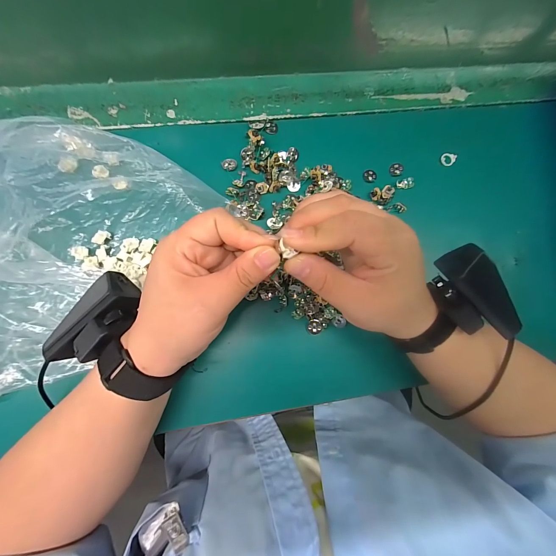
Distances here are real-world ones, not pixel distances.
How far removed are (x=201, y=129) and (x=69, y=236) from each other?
6.72 inches

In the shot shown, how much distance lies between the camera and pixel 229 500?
0.213 meters

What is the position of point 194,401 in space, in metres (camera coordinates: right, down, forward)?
(-0.108, 0.158, 0.359)

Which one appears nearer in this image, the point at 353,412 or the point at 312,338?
the point at 353,412

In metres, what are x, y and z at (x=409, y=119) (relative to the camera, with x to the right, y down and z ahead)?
(0.151, -0.182, 0.320)

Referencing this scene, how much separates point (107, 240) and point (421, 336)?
29.1 centimetres

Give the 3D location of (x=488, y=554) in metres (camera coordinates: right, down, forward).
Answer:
(0.127, 0.166, 0.168)

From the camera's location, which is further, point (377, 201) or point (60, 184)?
point (377, 201)

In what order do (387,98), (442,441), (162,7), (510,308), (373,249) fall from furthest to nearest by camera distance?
1. (162,7)
2. (387,98)
3. (442,441)
4. (510,308)
5. (373,249)

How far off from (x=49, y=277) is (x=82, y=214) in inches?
2.85

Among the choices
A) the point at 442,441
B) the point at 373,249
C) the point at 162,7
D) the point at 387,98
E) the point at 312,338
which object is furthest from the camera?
the point at 162,7

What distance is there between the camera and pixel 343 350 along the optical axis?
0.392 m

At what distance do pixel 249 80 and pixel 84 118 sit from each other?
175 mm

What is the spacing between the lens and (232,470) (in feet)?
0.806

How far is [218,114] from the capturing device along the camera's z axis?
0.297 meters

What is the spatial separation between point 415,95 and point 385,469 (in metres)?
0.382

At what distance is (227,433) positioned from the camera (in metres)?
0.311

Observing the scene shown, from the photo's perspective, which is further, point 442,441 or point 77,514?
point 442,441

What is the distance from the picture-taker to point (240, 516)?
0.200 metres

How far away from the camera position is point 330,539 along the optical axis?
18.7cm

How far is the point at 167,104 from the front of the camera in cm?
29.0

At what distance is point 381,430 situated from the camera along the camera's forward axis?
29.3 cm
